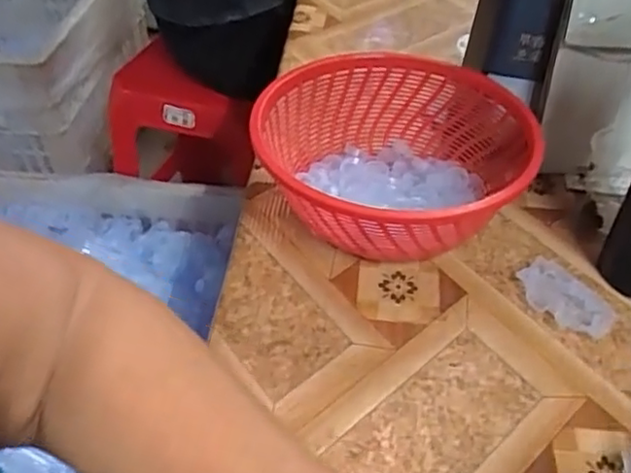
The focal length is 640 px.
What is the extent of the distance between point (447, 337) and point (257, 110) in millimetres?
208

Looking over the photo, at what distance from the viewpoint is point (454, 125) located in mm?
538

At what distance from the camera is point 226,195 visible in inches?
38.40

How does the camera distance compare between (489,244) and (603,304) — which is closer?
(603,304)

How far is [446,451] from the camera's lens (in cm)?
35.8

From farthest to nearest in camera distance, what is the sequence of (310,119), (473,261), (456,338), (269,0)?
1. (269,0)
2. (310,119)
3. (473,261)
4. (456,338)

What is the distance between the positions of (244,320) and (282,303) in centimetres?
2.8

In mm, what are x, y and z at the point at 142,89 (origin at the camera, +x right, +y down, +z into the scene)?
(-295, -252, 1121)

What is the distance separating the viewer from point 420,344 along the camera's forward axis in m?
0.411

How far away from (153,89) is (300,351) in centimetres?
81.9

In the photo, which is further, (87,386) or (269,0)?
(269,0)

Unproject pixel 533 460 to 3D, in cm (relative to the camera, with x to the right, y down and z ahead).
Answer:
(12.4, 12.8, 35.4)

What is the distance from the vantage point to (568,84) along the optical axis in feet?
1.591

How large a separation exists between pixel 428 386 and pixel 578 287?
0.138 meters

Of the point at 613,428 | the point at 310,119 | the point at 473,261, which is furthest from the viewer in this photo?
the point at 310,119

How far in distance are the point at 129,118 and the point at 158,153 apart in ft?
2.206

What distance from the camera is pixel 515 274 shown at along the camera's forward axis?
0.446 meters

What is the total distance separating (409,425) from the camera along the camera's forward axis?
370 mm

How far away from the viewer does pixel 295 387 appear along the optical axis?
1.276ft

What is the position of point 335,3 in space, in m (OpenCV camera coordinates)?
(0.026, -0.291, 0.791)

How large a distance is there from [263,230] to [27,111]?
3.578ft

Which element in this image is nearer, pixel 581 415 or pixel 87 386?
pixel 87 386

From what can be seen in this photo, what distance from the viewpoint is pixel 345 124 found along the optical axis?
1.838ft
